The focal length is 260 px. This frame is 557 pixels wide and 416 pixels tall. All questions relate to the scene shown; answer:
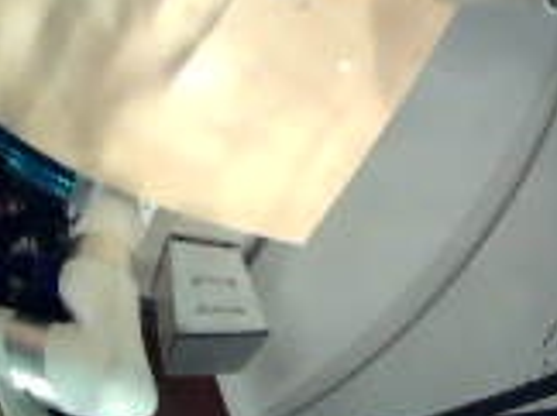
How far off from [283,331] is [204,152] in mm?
1072

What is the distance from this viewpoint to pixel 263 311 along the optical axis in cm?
133.7

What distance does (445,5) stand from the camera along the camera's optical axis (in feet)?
1.00

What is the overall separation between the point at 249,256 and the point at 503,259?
1.20 meters

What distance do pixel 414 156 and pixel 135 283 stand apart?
85.8cm

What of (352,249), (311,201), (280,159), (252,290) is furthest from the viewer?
(252,290)

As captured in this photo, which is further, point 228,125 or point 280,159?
point 280,159

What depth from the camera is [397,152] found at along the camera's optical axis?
872 mm

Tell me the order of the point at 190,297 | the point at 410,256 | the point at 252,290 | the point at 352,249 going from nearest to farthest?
the point at 410,256, the point at 352,249, the point at 190,297, the point at 252,290

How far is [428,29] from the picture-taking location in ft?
1.07

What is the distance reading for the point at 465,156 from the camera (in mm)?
671

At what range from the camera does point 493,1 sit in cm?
20.6

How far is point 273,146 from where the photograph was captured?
383 millimetres

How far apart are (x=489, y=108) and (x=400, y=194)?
421 millimetres

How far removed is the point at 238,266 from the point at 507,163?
124.4cm

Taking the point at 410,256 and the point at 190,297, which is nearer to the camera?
the point at 410,256

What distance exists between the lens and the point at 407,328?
2.561 ft

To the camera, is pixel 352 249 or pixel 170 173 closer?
pixel 170 173

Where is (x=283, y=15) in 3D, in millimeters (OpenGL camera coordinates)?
(-1, 236, -262)

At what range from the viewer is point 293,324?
3.829 ft

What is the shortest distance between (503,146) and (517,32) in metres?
0.42

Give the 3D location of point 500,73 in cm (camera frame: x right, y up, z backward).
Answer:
(71.8, 37.1, -56.0)

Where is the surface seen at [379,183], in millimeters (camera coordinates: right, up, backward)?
(371, 74, -920)
